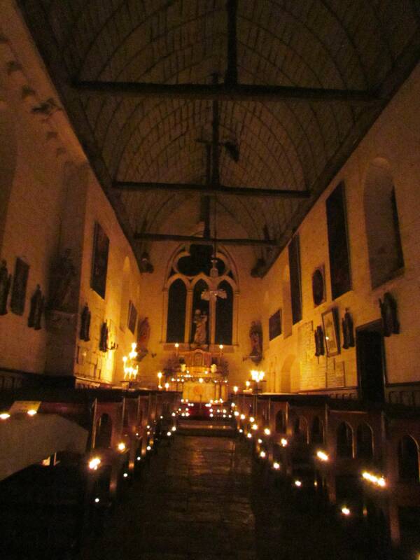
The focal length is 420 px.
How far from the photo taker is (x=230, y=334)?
19375 mm

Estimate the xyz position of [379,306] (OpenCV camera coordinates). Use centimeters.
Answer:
(306, 48, 761)

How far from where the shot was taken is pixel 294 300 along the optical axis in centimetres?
1304

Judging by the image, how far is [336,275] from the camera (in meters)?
9.70

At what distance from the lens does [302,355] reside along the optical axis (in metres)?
12.1

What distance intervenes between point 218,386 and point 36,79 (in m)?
12.9

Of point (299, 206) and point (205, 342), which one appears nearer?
point (299, 206)

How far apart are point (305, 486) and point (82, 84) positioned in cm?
738

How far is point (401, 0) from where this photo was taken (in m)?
6.80

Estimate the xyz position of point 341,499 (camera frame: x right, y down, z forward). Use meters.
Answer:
(1.22, 2.03, 3.88)

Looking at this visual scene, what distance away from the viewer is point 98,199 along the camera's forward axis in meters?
10.3

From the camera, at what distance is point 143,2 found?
8.89 m

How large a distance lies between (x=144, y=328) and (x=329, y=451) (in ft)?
50.4

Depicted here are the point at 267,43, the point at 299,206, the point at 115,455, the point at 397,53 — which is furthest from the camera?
the point at 299,206

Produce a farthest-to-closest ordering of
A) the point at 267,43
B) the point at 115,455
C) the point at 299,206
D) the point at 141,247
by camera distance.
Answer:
1. the point at 141,247
2. the point at 299,206
3. the point at 267,43
4. the point at 115,455

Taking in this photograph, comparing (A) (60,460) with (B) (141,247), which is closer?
(A) (60,460)

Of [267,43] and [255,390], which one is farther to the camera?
[255,390]

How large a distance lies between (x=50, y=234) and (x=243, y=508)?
6.33 meters

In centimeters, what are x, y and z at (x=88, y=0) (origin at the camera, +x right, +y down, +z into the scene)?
(-219, -505, 758)

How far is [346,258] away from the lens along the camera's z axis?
9148mm

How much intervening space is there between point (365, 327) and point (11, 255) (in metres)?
6.46

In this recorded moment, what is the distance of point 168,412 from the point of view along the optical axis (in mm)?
8891

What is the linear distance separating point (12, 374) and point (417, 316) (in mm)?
6307
